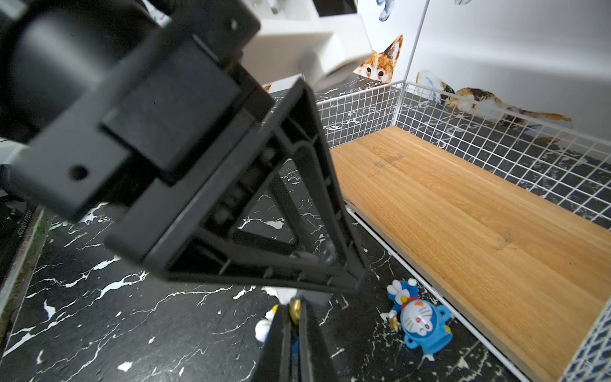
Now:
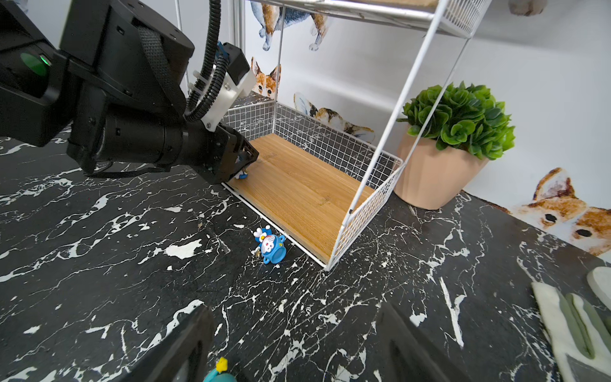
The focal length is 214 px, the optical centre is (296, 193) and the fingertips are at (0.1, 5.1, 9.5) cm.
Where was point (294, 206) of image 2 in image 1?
[447, 245]
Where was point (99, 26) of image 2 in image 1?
out of view
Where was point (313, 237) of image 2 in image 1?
[500, 317]
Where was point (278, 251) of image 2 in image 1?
[442, 340]
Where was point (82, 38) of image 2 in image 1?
out of view
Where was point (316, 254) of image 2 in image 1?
[511, 355]
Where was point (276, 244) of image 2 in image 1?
[437, 324]
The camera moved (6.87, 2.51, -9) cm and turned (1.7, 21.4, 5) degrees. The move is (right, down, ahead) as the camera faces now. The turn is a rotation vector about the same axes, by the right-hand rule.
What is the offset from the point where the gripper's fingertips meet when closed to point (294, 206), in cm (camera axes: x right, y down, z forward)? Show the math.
Match in image 1: (447, 245)
Lens distortion: small
With the camera's turn undone = (447, 245) rotated by (-1.7, -21.4, -5) degrees = (353, 235)
Shift in x = 353 - 294 = 59 px
Pixels from centre = 353 - 296 = 57 px
Depth = (focal length * move right - pixels from centre * move ahead) / shift = (214 * 6.87 - 57 * (-9)) / 59 = (1470.18 - (-513)) / 59 = 1983.18 / 59 = 33.6 cm
Right of the camera ~ -0.4 cm
Down from the camera ~ 1.9 cm
Offset = (right, down, depth) - fingertips = (-0.4, 1.9, 33.6) - (0.1, 5.1, 9.5) = (-0.5, -3.2, 24.1) cm
Would closing now pinch that exact spot? no
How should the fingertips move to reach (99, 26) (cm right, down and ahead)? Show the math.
Match in image 1: out of view, so can't triangulate
Depth by eye ~ 13.9 cm
Right of the camera ~ -12.9 cm
Down from the camera ~ -10.2 cm
Offset = (right, down, depth) - fingertips = (-12.9, -10.2, 13.9) - (0.1, 5.1, 9.5) = (-13.0, -15.3, 4.4) cm
Would closing now pinch that exact spot? no
